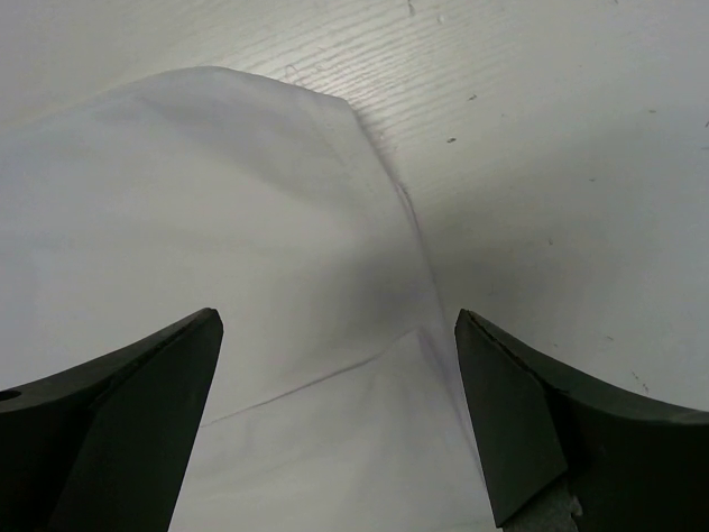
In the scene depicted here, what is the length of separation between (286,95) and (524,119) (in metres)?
0.118

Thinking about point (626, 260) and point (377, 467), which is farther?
point (377, 467)

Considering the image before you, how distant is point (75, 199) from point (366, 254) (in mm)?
167

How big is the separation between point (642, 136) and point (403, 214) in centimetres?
12.1

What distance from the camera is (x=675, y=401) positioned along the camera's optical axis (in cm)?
24.4

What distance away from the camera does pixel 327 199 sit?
0.766 feet

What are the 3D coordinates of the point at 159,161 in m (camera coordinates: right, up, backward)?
(-0.105, 0.057, -0.237)

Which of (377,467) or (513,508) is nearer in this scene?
(513,508)

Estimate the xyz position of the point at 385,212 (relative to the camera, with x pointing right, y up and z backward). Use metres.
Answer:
(0.016, 0.028, -0.232)

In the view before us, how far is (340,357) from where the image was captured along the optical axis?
257 millimetres

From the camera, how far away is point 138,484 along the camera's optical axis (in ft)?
0.310

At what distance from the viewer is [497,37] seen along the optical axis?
0.207 m

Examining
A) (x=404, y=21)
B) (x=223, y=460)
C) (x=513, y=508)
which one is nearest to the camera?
(x=513, y=508)

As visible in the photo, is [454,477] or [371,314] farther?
[454,477]

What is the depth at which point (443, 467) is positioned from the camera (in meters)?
0.270

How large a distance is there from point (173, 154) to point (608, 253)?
235 mm

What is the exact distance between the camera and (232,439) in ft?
0.917

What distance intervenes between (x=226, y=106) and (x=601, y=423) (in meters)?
0.219

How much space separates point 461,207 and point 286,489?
21.3 centimetres

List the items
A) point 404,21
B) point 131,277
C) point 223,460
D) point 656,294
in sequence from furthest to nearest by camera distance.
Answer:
point 223,460, point 131,277, point 656,294, point 404,21

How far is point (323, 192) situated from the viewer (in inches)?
9.16

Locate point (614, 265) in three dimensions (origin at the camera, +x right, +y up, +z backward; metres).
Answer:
(0.136, 0.000, -0.228)

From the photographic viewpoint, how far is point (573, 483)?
0.071 metres
